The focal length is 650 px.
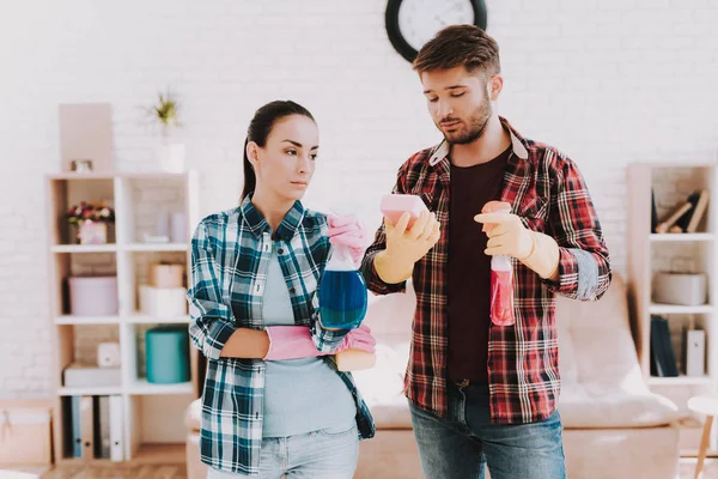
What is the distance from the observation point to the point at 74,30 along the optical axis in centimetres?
349

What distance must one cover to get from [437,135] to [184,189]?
141 cm

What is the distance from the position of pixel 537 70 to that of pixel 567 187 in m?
2.30

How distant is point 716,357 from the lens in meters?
3.29

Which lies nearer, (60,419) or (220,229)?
(220,229)

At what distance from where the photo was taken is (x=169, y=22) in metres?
3.48

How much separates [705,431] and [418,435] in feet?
6.24

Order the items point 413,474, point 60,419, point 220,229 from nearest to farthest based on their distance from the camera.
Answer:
point 220,229
point 413,474
point 60,419

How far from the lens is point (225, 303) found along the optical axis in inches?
54.5

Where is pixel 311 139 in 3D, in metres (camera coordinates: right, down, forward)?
(-0.11, -0.22, 1.44)

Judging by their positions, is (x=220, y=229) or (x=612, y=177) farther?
(x=612, y=177)

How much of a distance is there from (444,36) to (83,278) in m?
2.57

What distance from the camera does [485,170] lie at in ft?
4.75

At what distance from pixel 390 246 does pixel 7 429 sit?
2836 millimetres

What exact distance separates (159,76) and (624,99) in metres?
2.52

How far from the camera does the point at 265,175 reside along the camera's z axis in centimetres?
145

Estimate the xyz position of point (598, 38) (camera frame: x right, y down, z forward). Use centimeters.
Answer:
(129, -107, 346)

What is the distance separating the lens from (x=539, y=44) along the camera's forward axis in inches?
137

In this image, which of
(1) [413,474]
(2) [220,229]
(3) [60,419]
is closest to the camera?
(2) [220,229]

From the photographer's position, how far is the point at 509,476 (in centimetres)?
136

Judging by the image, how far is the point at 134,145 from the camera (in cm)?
354

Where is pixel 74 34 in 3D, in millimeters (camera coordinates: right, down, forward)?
(-1536, -1109, 3488)

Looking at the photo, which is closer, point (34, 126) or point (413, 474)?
point (413, 474)
